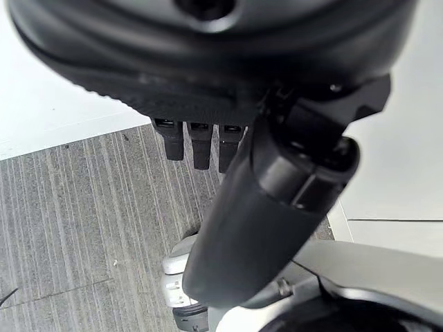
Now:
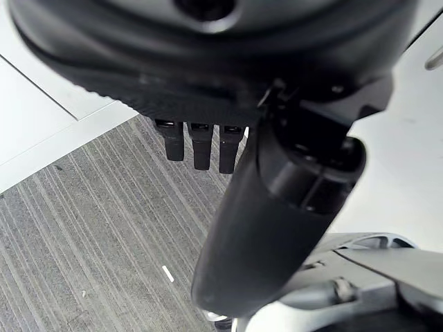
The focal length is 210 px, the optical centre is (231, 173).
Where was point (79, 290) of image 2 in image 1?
[112, 258]
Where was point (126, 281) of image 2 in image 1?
[155, 265]
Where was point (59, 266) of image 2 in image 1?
[100, 229]
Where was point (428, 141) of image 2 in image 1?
out of view
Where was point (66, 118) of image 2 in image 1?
hidden
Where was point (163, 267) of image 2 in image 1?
hidden
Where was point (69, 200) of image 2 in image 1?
[126, 172]
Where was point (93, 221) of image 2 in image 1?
[141, 199]
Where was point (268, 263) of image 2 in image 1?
on the gripper
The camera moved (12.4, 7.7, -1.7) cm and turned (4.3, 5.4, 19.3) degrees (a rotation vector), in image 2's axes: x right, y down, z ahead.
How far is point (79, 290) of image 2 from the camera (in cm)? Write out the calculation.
In image 1: (112, 258)
Lens distortion: small
Without the rotation = (112, 258) rotated by (-4.3, -5.4, -19.3) degrees = (121, 324)
Parallax in x = 121 − 79 = 42 px
Pixels from centre = 121 − 231 = -110 px
Depth = (focal length × move right − pixels from centre × move ahead) ÷ parallax = (210 × 12.4 − (-110) × (-1.7)) ÷ 42 = (2604 − 187) ÷ 42 = 2417 ÷ 42 = 57.5 cm
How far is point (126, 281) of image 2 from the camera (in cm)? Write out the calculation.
In image 1: (155, 265)
Lens distortion: small
Without the rotation = (155, 265) rotated by (-4.3, -5.4, -19.3) degrees = (169, 313)
Parallax in x = 169 − 126 = 43 px
Pixels from centre = 169 − 231 = -62 px
Depth = (focal length × move right − pixels from centre × move ahead) ÷ parallax = (210 × 12.4 − (-62) × (-1.7)) ÷ 43 = (2604 − 105.4) ÷ 43 = 2498.6 ÷ 43 = 58.1 cm
